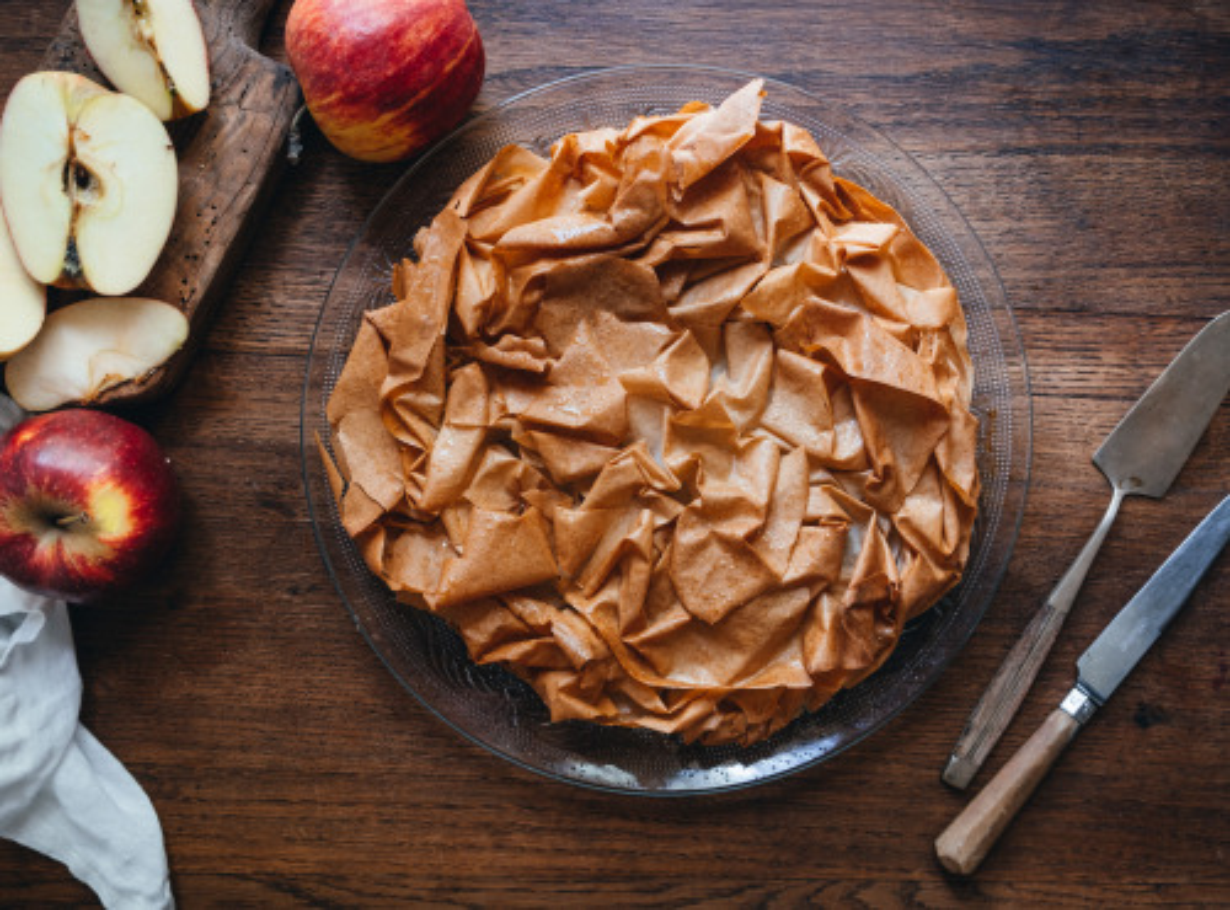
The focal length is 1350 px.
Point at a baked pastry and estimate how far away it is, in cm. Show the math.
Pixel: (662, 426)
Edge pixels: (348, 362), (977, 490)
Size in the image = √((977 - 348)² + (490 - 362)²) = 642 px
Physical size ≈ 24.7 cm
Depth = focal length · physical size / size in the image = 1350 · 24.7 / 642 = 51.9 cm
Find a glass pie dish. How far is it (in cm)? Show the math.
Pixel: (512, 697)
Edge pixels: (601, 785), (744, 77)
Size in the image = √((744 - 601)² + (785 - 77)²) = 722 px
Physical size ≈ 29.9 cm
Depth = focal length · physical size / size in the image = 1350 · 29.9 / 722 = 55.9 cm
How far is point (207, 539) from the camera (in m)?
0.59
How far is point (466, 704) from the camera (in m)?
0.56
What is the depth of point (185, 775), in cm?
58.9
